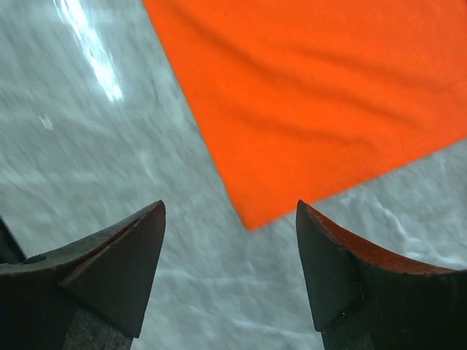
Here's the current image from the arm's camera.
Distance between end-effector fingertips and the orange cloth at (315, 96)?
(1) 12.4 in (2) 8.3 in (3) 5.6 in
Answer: (3) 5.6 in
